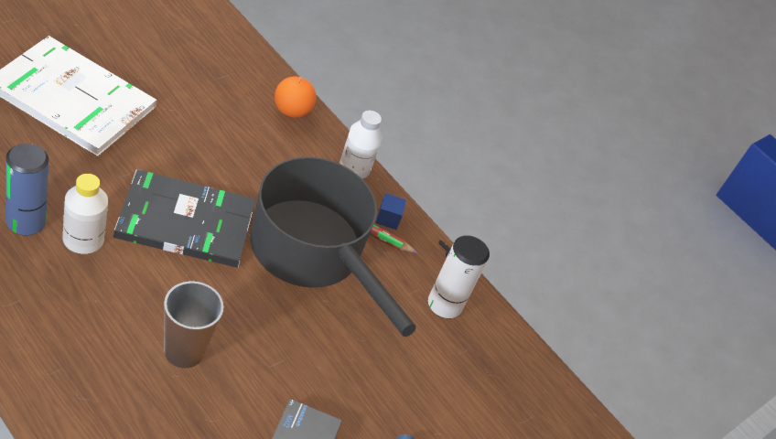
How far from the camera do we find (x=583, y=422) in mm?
1559

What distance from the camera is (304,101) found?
1.771m

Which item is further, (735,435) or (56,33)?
(56,33)

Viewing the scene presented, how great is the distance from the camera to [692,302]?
9.856ft

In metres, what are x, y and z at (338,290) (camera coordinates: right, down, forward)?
(-0.072, 0.102, 1.602)

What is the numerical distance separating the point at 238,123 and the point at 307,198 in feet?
0.611

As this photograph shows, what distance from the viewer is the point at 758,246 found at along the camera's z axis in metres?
3.219

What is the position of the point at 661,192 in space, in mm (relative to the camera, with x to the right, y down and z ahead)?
(800, -79, 3266)

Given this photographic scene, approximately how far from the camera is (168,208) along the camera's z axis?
160.1cm

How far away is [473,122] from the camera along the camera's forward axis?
10.690ft

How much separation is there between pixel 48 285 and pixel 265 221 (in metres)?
0.300

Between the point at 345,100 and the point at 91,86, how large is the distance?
4.941 ft

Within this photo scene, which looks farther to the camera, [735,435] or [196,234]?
[196,234]

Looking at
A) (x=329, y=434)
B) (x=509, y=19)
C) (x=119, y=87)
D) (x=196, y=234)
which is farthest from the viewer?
(x=509, y=19)

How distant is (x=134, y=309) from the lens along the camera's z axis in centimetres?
149.3

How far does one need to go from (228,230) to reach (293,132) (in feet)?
0.843

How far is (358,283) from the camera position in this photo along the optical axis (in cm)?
162.0
